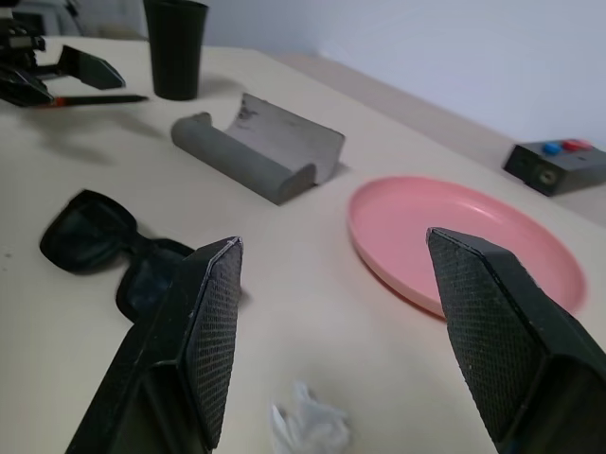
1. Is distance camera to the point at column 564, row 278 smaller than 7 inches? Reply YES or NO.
NO.
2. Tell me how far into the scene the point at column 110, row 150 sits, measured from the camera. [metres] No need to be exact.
The point at column 110, row 150 sits about 0.38 metres away.
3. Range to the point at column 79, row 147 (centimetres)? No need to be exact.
37 centimetres or so.
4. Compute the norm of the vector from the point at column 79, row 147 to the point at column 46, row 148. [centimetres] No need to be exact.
Best guess: 3 centimetres.
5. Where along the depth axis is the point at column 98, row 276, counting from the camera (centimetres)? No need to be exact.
Approximately 24 centimetres.
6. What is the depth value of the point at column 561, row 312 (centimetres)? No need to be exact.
6 centimetres, roughly.
